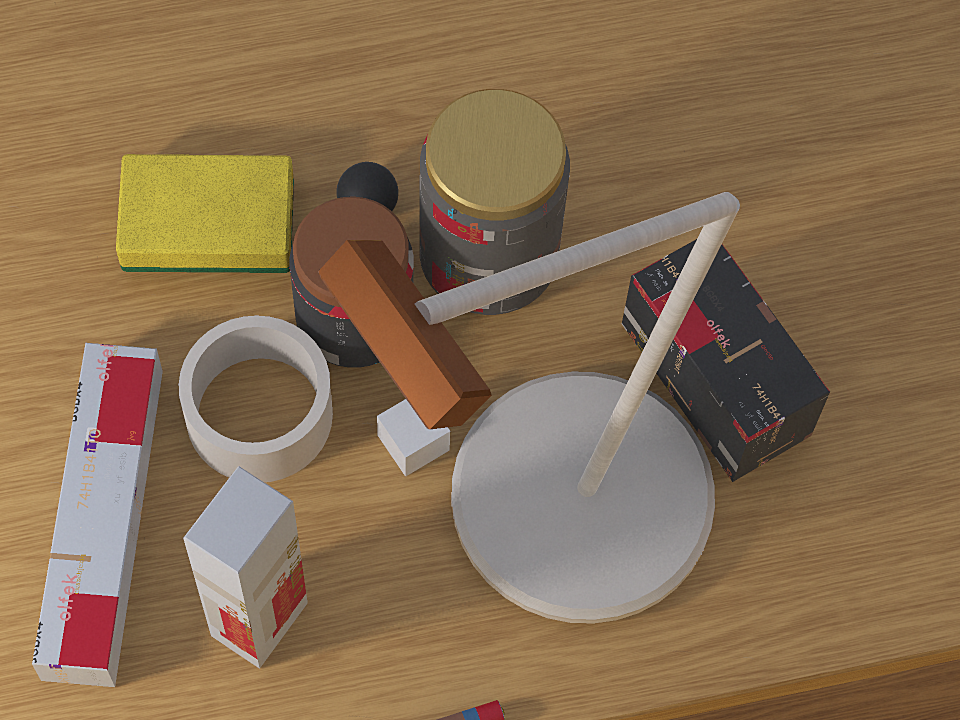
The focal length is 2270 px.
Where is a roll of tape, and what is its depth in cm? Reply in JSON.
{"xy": [244, 347], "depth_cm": 141.3}
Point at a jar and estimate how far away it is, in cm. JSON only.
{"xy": [491, 191], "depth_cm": 132.2}
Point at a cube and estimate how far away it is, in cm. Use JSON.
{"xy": [410, 438], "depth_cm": 137.8}
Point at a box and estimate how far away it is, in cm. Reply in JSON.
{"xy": [248, 566], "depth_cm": 119.7}
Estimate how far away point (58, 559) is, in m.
1.337
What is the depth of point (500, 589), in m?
1.361
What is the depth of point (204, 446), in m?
1.372
